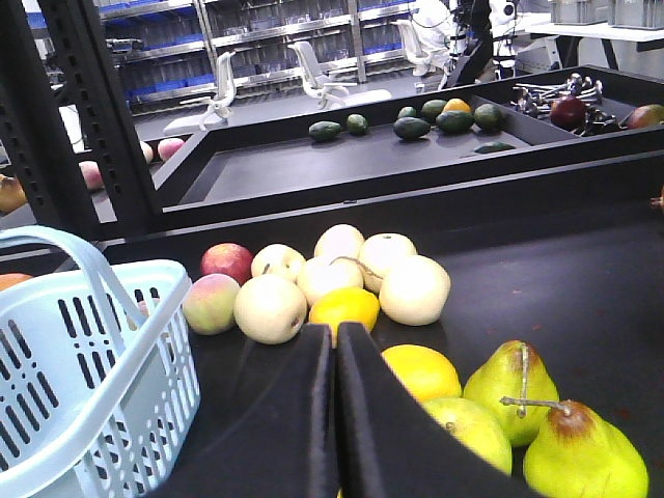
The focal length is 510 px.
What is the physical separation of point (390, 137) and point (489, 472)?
1403mm

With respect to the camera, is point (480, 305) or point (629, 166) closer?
point (480, 305)

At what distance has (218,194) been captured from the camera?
119.2 centimetres

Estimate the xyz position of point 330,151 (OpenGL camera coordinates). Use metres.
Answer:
(0.002, 0.220, -1.388)

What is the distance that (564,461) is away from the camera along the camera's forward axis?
33.5 cm

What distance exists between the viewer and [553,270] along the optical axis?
0.664m

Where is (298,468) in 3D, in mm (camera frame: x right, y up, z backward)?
(-4, -29, -63)

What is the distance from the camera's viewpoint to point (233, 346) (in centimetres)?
63.4

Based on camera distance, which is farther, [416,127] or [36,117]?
[416,127]

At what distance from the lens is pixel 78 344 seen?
21.91 inches

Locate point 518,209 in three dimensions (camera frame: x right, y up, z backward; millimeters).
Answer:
(298, 38, -813)

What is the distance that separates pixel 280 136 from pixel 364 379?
5.069ft

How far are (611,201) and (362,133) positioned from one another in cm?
82.2

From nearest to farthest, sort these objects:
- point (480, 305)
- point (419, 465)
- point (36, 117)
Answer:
1. point (419, 465)
2. point (480, 305)
3. point (36, 117)

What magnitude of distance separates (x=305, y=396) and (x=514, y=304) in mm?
574

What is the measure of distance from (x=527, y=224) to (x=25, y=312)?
67.8 centimetres

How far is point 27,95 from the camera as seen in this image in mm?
808

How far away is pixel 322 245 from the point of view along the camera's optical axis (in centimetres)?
70.9

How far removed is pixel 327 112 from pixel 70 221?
89.5 cm

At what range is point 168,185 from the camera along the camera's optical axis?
3.715ft

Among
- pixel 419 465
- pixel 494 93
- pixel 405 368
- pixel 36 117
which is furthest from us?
pixel 494 93

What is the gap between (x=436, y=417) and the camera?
38.0 centimetres
